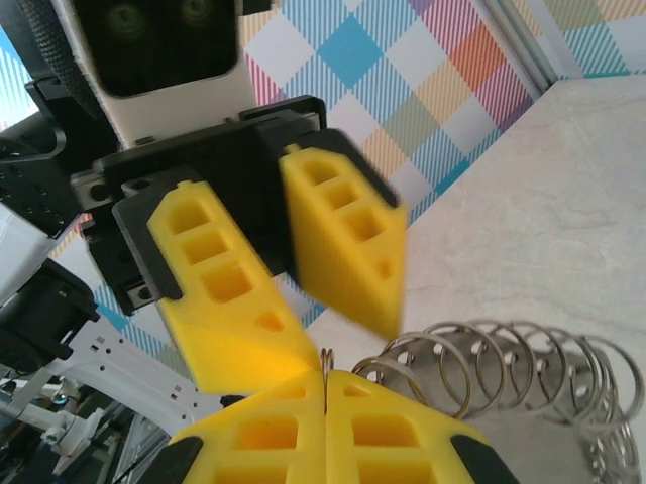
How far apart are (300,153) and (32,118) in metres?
0.195

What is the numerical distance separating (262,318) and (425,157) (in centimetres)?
75.0

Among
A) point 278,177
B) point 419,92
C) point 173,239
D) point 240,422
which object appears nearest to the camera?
point 240,422

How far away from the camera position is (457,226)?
0.644 metres

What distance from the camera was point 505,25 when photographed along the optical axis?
28.01 inches

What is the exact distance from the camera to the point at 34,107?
634mm

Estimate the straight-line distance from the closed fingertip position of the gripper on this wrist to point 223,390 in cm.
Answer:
2.8

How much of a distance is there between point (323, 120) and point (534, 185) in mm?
520

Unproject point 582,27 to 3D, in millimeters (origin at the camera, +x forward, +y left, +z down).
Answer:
(616, -415, -338)

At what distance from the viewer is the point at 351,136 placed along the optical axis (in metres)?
0.740

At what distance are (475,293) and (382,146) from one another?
358 mm

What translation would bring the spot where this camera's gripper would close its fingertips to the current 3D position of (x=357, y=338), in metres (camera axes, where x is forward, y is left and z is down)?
(0.549, -0.063, 0.119)

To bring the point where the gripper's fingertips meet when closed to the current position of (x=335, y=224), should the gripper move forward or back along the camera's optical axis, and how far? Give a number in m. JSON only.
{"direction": "forward", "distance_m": 0.018}

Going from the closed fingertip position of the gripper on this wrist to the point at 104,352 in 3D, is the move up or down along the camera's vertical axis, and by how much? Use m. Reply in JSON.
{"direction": "down", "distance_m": 0.086}

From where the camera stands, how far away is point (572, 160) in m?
0.552

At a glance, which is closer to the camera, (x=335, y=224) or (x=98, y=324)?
(x=335, y=224)

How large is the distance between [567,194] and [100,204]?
0.560 metres

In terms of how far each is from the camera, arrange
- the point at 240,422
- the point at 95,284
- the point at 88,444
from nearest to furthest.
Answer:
the point at 240,422 → the point at 95,284 → the point at 88,444

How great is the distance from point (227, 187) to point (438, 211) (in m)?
0.624

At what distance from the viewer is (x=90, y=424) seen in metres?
1.241

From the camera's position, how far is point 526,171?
60.8 centimetres

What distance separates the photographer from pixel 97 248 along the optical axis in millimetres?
136

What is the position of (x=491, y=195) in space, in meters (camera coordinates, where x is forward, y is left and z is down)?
(0.636, -0.278, -0.078)

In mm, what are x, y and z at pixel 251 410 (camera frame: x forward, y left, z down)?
(72, 12, 31)

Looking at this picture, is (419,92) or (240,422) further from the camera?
(419,92)

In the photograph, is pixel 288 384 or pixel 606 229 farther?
pixel 606 229

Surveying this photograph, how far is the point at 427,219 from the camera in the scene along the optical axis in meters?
0.724
